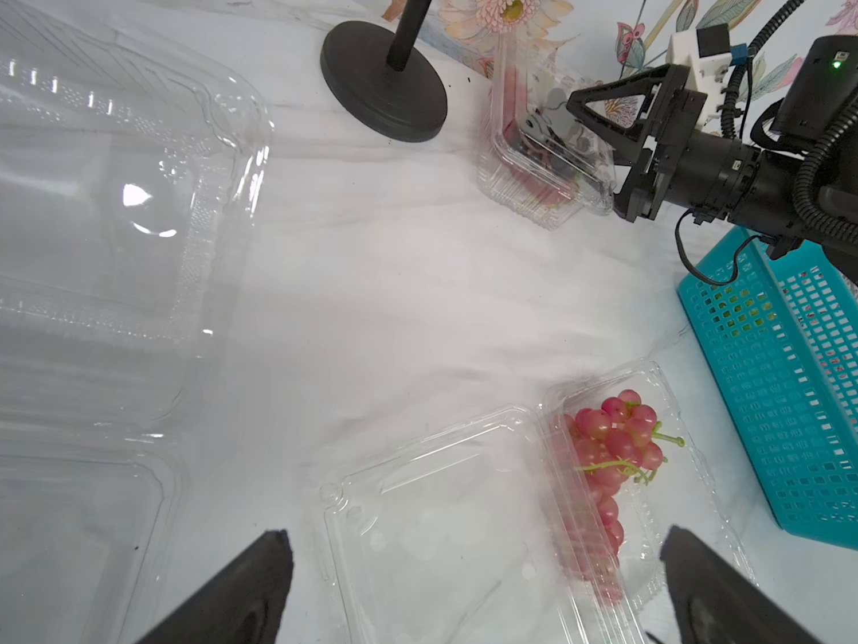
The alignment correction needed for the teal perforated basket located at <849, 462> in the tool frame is 32.3 cm right and 15.6 cm down.
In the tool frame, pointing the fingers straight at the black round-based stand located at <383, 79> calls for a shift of 7.9 cm left and 12.0 cm up.
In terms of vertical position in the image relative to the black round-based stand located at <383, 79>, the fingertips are further down.
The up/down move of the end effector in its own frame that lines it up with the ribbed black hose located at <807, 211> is 4.0 cm up.
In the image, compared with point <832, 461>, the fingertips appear lower.
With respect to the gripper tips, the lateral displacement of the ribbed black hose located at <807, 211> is 22.2 cm right.
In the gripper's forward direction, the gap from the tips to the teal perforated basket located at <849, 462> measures 19.0 cm.
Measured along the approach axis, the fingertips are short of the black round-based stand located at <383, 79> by 30.8 cm.
